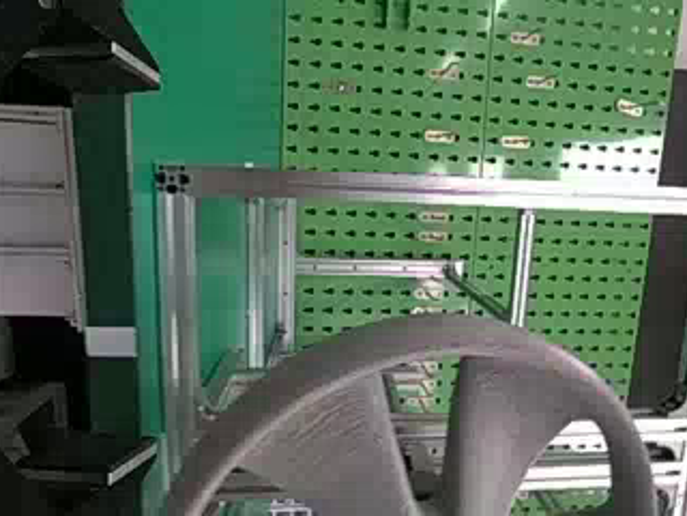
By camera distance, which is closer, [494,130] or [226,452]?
[226,452]

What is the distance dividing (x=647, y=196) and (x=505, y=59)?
3.018ft

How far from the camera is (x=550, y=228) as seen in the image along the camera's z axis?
3.904ft

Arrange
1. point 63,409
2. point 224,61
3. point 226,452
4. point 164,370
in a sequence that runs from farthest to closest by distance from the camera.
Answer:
point 63,409, point 224,61, point 164,370, point 226,452

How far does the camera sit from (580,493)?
4.342 feet

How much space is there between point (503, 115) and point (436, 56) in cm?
21.9

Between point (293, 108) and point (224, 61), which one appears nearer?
point (224, 61)

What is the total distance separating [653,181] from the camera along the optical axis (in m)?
1.179

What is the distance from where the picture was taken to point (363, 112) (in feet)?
3.707

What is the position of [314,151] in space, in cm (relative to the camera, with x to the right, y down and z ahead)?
(-6.8, -25.9, 114.2)

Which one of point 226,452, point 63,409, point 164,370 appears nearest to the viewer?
point 226,452

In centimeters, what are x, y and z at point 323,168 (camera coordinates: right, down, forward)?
(-4.7, -21.9, 114.8)

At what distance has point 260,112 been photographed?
0.808 m

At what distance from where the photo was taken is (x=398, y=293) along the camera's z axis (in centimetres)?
120.4

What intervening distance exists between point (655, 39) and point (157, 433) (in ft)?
4.582

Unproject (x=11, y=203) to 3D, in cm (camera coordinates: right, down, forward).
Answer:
(-53.1, -8.8, 78.7)

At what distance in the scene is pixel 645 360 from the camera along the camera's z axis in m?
1.319

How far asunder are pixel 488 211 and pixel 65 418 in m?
1.192

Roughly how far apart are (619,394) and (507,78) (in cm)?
94.0

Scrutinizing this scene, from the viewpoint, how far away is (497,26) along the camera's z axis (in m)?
1.105

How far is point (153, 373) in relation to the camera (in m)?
0.327

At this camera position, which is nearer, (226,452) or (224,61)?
(226,452)

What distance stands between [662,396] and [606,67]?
99.5cm
